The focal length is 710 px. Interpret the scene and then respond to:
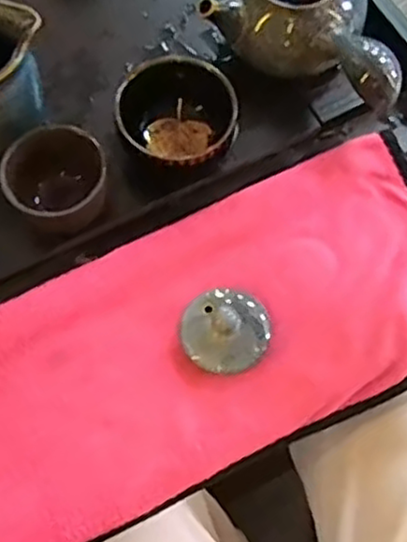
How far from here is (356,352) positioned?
39.7 centimetres

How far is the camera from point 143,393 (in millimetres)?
384

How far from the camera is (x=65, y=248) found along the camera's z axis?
0.459 metres

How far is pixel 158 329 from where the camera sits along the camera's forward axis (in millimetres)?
396

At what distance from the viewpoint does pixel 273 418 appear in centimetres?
38.5

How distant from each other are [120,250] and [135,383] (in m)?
0.082

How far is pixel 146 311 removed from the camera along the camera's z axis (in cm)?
40.0

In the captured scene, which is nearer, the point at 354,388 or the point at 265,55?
the point at 354,388

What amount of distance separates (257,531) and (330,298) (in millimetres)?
445

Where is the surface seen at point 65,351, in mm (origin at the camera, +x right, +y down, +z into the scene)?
(-77, 45, 396)

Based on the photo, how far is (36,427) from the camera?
1.252ft

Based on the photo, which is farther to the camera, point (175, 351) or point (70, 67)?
point (70, 67)

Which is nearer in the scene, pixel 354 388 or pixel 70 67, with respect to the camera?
pixel 354 388

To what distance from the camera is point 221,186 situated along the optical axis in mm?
471

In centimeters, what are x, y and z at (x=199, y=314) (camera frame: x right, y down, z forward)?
(-0.2, 2.4, 39.3)

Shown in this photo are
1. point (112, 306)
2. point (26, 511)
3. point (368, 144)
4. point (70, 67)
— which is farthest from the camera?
point (70, 67)

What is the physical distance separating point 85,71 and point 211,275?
191mm

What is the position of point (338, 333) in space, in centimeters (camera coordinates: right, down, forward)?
(7.6, 3.5, 39.9)

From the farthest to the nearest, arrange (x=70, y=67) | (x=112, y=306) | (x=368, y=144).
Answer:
(x=70, y=67), (x=368, y=144), (x=112, y=306)

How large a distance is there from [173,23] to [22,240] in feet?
0.632

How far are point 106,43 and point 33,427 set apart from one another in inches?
11.03

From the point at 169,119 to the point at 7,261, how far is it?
139 millimetres

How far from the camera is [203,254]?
0.414 meters
